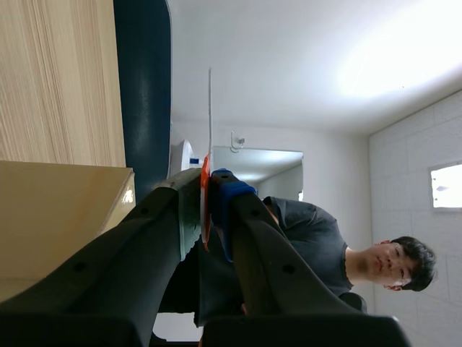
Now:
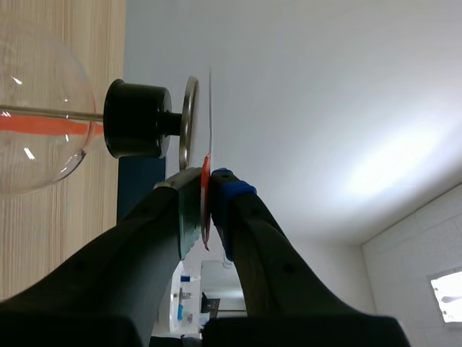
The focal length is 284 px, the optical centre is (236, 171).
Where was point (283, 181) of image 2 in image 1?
[298, 64]
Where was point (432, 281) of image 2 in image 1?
[432, 172]
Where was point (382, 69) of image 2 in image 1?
out of view
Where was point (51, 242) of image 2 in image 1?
[47, 109]
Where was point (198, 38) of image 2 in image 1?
out of view
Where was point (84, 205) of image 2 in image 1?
[79, 71]
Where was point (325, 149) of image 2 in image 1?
[351, 25]
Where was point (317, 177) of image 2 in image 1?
[335, 60]
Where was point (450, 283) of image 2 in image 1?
[449, 173]
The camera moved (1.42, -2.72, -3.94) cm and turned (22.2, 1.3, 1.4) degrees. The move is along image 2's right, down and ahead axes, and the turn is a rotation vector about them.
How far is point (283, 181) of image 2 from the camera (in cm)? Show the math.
Match in image 1: (298, 64)
Lens distortion: small
Corrected for the turn = (298, 64) rotated by (-22.2, -1.3, -1.4) degrees = (286, 178)
Parallax in x = 286 - 283 = 3 px, too small to triangulate
Estimated depth ~ 184.2 cm
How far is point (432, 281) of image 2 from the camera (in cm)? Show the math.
Match in image 1: (432, 172)
Lens distortion: small
Corrected for the turn = (432, 172) rotated by (-22.2, -1.3, -1.4) degrees = (439, 282)
Parallax in x = 439 - 432 = 7 px, too small to triangulate
Estimated depth ~ 200.9 cm
